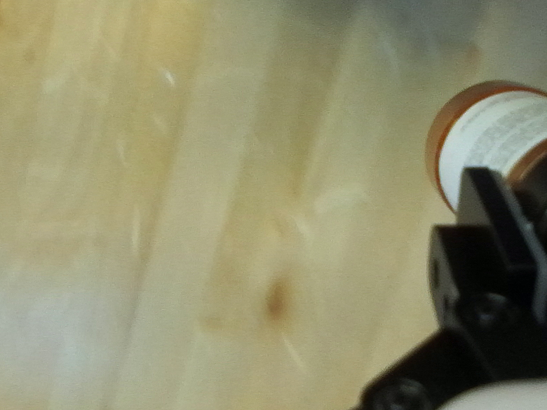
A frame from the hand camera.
closer one (pixel (411, 29), pixel (19, 399)):
Pixel (411, 29).
closer one (the amber jar located at (498, 127), pixel (418, 277)):
The amber jar located at (498, 127).
closer one (pixel (491, 324), pixel (289, 203)):
Pixel (491, 324).
